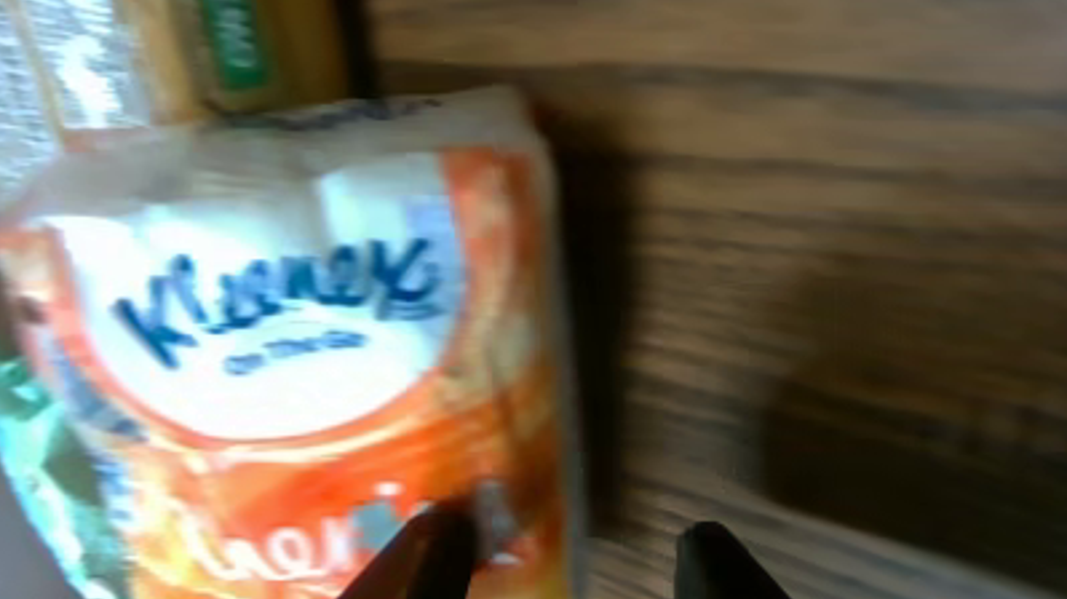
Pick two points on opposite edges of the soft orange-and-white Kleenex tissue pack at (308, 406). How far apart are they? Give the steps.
True size ≈ 5.2 cm
Edge pixels: (84, 432), (567, 378)
Size in pixels = √((567 - 84)² + (432 - 378)²) = 486 px
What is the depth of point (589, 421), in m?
0.117
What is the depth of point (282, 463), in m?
0.090
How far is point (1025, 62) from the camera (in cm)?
6.6
